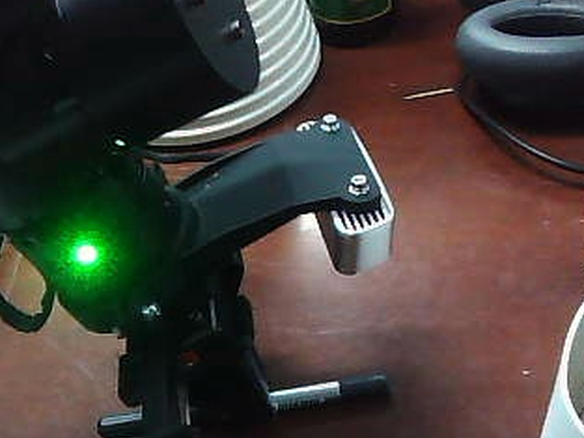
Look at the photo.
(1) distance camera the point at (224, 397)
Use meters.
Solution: 0.375 meters
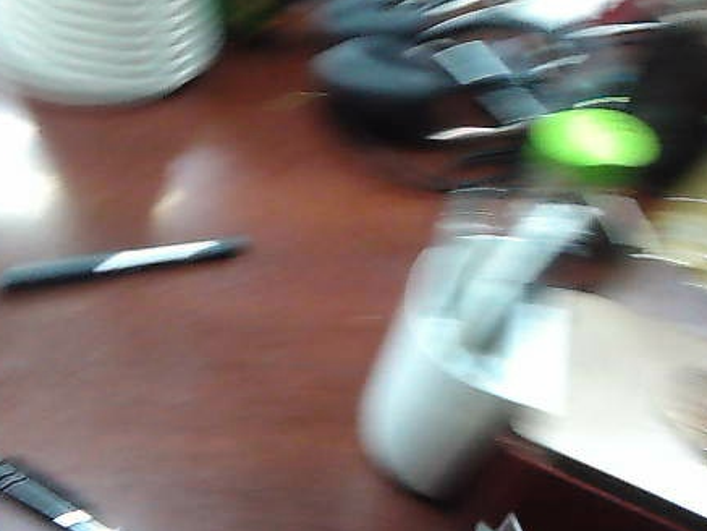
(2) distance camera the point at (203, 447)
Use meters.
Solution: 0.346 meters
